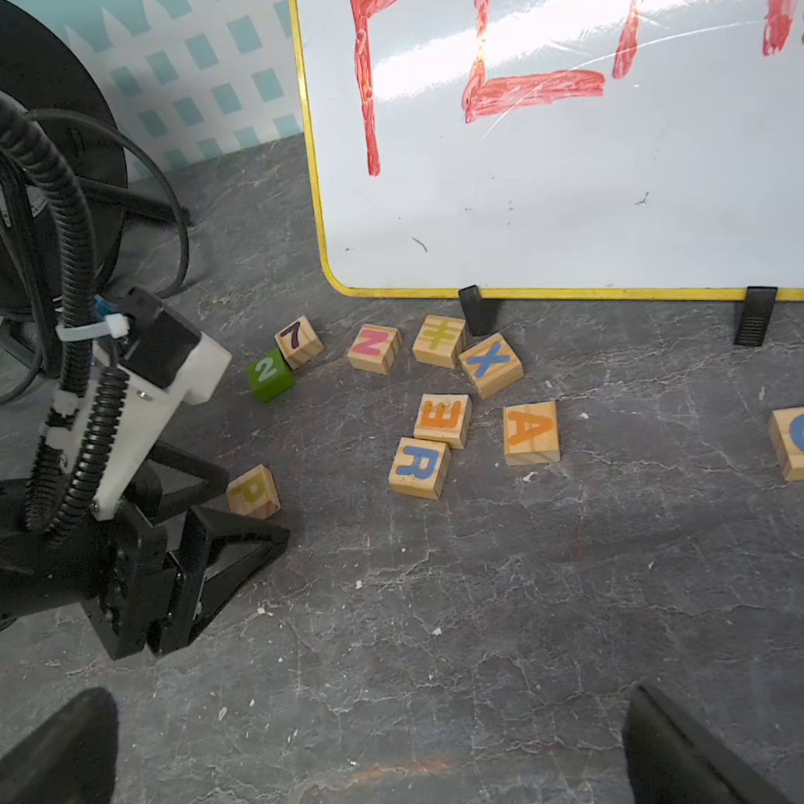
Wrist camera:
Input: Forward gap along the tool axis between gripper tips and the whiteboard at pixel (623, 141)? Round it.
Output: Estimated 25cm.
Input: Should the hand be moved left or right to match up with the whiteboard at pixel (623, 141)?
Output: right
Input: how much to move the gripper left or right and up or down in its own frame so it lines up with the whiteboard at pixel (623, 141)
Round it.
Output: Move 13cm right and 9cm up.
